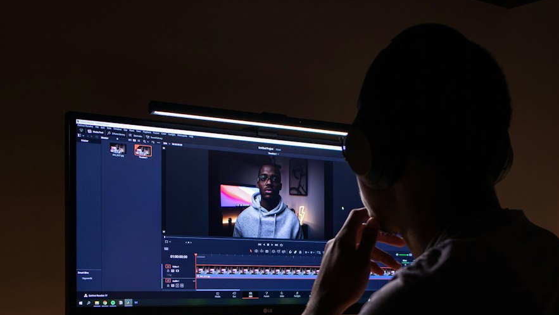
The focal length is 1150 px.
<question>camera to the computer monitor at (194, 213) distance pls
(in feet)</question>
<answer>approximately 6.7 feet</answer>
